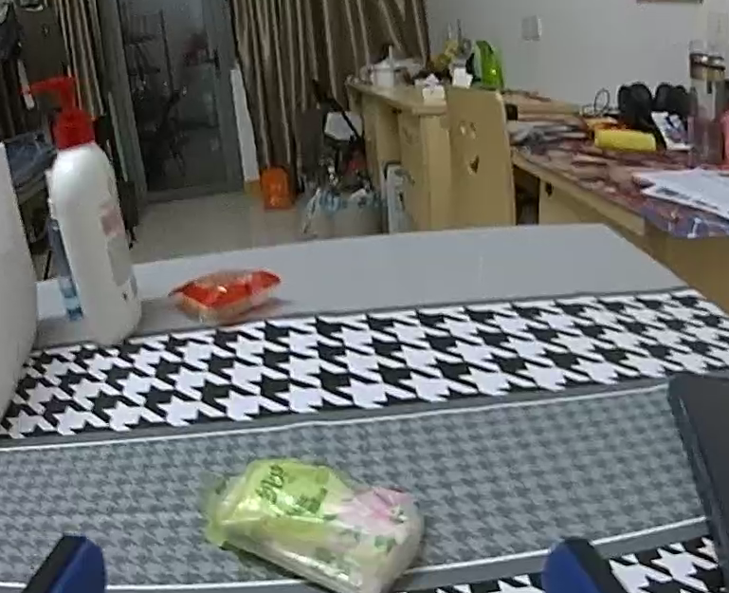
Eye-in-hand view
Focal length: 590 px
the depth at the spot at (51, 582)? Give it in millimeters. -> 82 millimeters
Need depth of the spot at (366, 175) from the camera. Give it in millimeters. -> 2830 millimeters
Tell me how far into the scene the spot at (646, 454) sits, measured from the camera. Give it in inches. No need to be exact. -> 10 inches
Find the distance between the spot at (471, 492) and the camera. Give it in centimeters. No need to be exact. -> 25 centimeters
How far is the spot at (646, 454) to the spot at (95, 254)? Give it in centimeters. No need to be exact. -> 36 centimeters
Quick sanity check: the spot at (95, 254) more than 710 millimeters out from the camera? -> No
